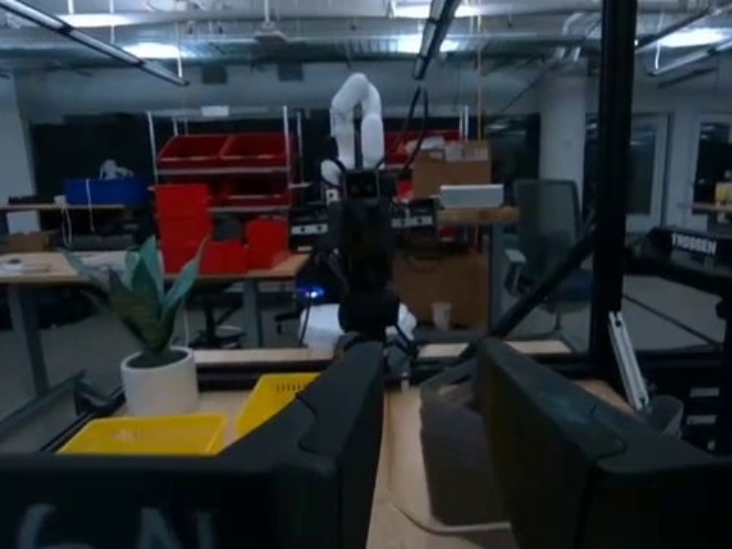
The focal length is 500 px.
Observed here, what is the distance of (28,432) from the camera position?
2.523 meters

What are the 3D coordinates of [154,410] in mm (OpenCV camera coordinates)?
(-294, 191, 702)

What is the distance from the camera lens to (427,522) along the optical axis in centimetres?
47.8

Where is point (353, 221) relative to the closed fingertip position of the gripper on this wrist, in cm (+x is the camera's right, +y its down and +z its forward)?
(-3.2, -8.6, 51.1)

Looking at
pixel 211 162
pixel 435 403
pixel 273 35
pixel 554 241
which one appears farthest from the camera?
pixel 273 35

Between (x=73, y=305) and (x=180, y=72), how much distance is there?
237.2 centimetres

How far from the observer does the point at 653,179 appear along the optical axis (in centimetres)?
476.1

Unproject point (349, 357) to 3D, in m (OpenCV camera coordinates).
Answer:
(-0.003, 0.016, 0.093)

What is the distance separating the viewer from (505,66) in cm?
493.3

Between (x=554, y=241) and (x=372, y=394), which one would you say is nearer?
(x=372, y=394)

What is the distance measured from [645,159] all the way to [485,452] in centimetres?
529.2

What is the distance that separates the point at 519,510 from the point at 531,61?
5.553 meters

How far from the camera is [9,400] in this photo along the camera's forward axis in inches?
110.33

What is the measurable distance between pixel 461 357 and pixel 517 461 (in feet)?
2.492

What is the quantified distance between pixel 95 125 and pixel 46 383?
2.862 metres

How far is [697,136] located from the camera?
4.701 meters

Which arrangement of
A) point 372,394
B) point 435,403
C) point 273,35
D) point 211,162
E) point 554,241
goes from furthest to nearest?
point 273,35
point 211,162
point 554,241
point 435,403
point 372,394

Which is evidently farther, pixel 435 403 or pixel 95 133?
pixel 95 133

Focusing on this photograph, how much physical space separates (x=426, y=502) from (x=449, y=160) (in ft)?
7.698

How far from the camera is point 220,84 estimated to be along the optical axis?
4.922m

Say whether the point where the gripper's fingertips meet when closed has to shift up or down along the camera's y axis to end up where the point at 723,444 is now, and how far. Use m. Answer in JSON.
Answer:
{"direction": "down", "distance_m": 0.255}

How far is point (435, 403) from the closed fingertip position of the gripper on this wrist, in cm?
34.8

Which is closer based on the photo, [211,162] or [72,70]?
[211,162]

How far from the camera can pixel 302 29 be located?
4568mm

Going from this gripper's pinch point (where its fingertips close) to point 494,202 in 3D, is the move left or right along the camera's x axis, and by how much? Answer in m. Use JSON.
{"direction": "right", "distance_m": 0.617}

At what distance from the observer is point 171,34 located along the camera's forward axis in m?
4.607

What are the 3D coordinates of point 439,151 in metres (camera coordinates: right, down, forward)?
(0.403, -0.665, 2.663)
